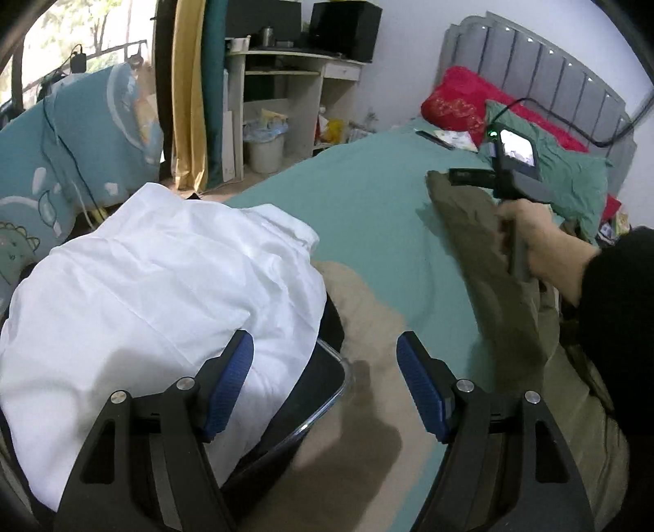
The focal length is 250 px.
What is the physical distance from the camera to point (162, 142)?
470 millimetres

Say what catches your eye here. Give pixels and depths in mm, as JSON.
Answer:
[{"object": "tan cloth", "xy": [360, 413], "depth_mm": 127}]

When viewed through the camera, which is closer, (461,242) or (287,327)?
(287,327)

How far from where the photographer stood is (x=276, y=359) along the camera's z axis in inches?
4.35

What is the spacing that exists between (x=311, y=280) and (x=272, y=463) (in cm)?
10.0

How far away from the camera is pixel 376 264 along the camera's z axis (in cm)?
29.3

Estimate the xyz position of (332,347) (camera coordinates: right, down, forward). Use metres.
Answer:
(0.006, 0.046, 0.146)

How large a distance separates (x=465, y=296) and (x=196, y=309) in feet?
0.963

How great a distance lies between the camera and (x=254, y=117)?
3.674ft

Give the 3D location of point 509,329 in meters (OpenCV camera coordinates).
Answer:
(0.211, 0.067, 0.221)

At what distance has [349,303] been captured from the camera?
0.173 m

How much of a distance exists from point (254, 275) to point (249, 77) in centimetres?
142.1

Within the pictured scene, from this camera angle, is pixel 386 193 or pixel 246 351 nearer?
pixel 246 351

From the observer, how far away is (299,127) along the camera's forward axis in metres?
1.286

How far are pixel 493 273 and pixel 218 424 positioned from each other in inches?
13.19

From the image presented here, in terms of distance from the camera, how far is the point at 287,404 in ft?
0.356

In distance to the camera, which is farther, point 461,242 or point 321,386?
point 461,242

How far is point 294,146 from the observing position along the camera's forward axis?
4.521 feet
